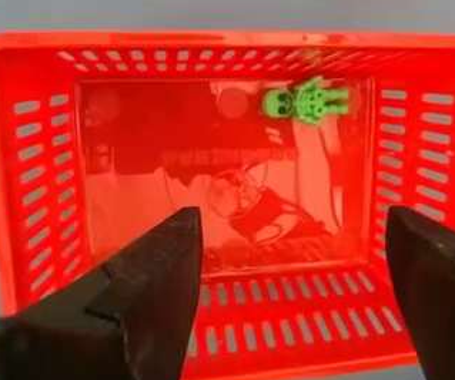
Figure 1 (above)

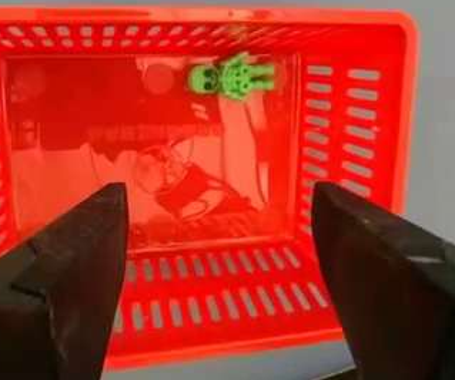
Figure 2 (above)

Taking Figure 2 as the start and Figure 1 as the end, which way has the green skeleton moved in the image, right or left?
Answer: right
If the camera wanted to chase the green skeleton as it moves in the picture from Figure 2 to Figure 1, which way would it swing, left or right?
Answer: right
